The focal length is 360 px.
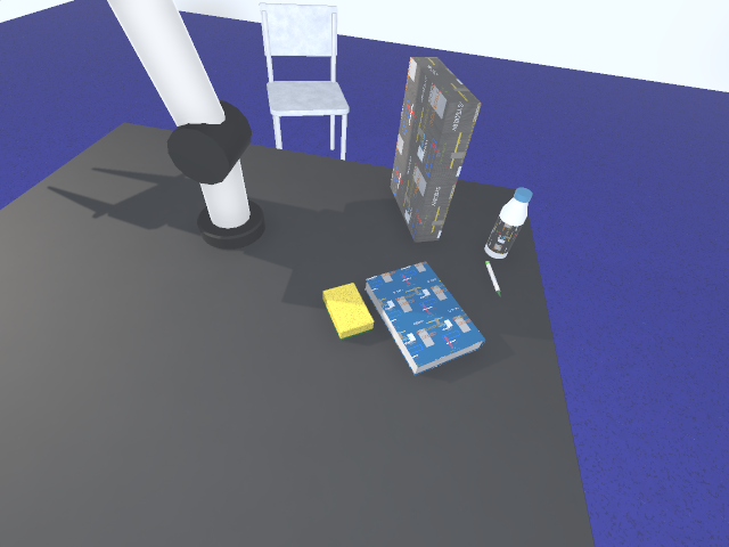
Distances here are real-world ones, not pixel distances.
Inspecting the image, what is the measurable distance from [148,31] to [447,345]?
61.3cm

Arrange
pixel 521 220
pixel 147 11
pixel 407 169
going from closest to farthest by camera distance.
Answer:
pixel 147 11 < pixel 521 220 < pixel 407 169

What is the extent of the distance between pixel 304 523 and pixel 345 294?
33.5 centimetres

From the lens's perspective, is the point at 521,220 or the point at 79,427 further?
the point at 521,220

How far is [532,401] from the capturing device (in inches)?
22.20

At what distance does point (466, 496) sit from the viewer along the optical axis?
470mm

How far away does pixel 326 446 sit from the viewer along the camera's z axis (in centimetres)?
49.7

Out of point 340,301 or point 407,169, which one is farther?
point 407,169

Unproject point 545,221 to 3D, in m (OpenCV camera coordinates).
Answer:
(1.119, -0.321, 2.246)

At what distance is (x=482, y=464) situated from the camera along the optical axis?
497 mm

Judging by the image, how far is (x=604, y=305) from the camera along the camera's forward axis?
71.62 inches

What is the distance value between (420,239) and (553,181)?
222.8cm

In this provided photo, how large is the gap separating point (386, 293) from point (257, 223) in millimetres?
303

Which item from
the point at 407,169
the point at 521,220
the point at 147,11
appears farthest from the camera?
the point at 407,169

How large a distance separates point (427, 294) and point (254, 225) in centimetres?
37.1

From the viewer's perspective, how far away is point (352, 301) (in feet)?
2.070

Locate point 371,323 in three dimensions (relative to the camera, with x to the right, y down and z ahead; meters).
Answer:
(0.012, 0.083, 0.607)

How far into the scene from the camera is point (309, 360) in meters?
0.580

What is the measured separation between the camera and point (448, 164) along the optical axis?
2.140 feet

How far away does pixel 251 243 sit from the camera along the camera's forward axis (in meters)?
0.739

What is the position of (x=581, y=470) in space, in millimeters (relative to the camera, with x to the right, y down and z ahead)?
(772, 699, 1290)

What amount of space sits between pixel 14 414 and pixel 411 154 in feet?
2.509
